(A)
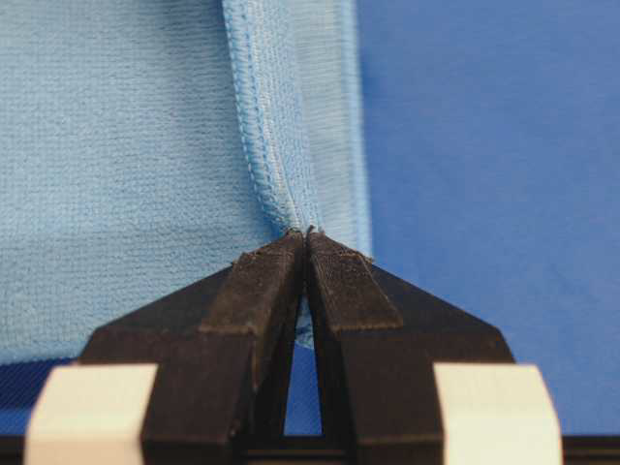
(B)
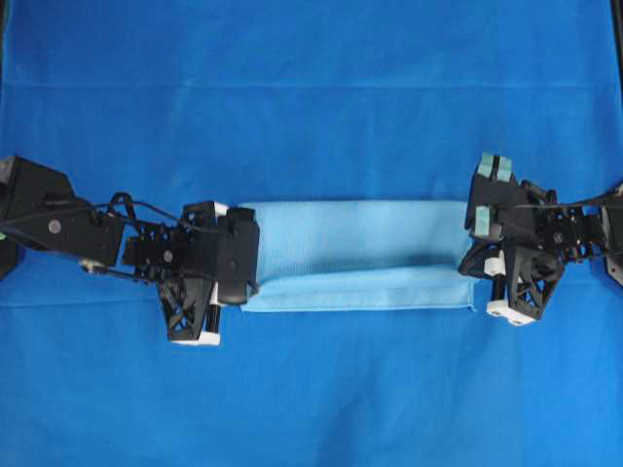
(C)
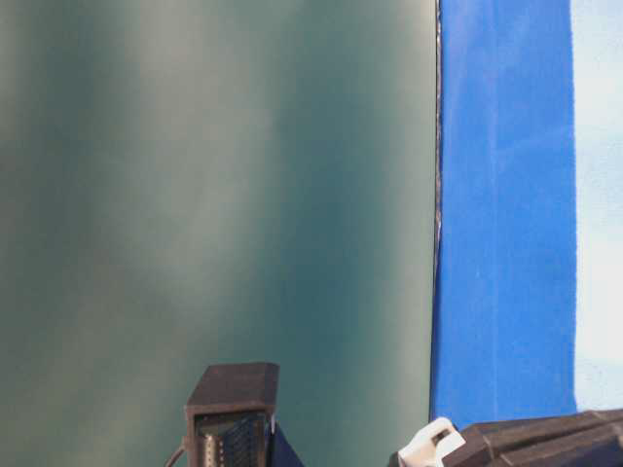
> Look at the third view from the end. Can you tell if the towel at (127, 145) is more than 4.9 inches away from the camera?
yes
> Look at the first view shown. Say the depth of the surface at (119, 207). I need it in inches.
7 inches
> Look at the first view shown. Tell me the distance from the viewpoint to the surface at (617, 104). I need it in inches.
8 inches
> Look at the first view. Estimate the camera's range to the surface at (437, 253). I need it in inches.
8 inches
